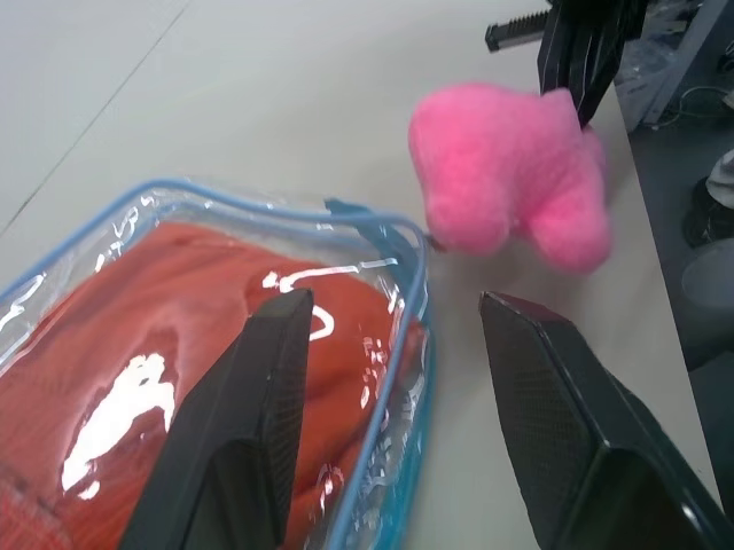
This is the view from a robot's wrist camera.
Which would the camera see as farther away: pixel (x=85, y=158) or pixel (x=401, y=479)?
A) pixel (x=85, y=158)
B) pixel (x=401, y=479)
A)
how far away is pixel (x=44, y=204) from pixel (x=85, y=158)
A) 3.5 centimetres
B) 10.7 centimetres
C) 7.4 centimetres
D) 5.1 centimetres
D)
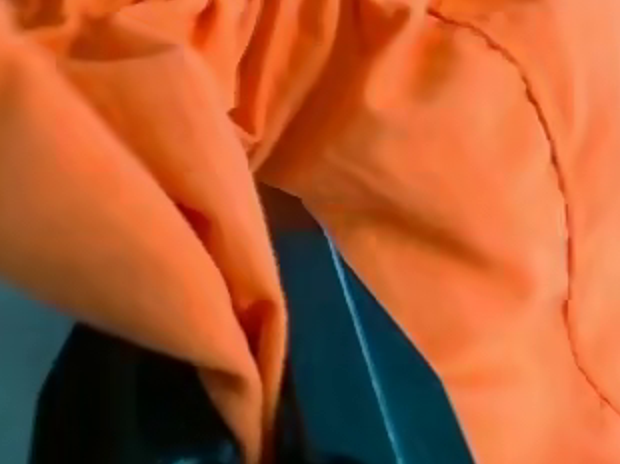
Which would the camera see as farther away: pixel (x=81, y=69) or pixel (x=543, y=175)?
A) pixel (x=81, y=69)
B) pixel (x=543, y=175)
B)
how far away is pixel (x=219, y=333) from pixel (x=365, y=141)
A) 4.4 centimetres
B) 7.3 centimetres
A)
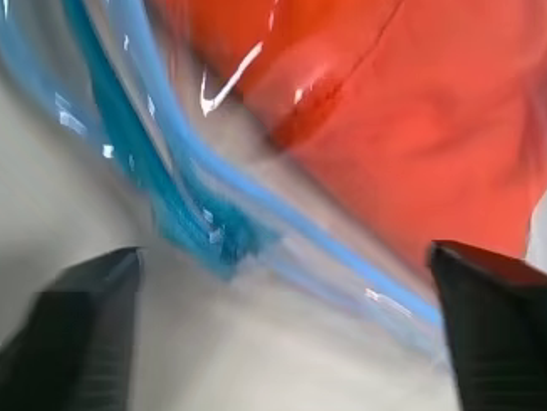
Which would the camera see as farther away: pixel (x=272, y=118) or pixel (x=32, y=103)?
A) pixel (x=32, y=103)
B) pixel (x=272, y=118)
B)
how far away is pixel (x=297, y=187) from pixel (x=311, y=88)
2.1 centimetres
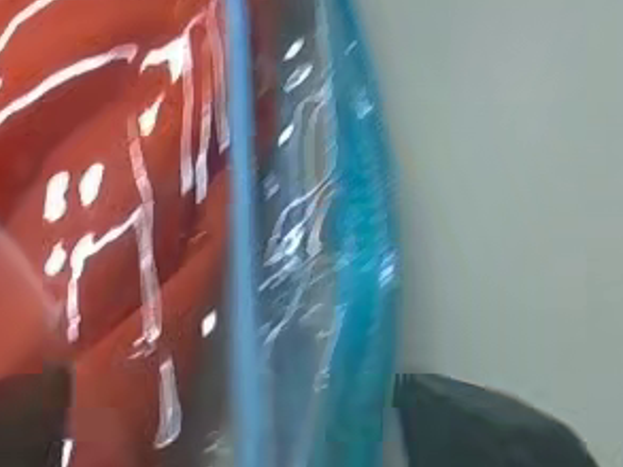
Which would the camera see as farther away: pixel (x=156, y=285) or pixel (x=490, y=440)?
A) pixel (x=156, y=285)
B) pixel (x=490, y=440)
A)
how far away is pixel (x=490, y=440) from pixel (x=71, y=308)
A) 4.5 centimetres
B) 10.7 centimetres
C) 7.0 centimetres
C)
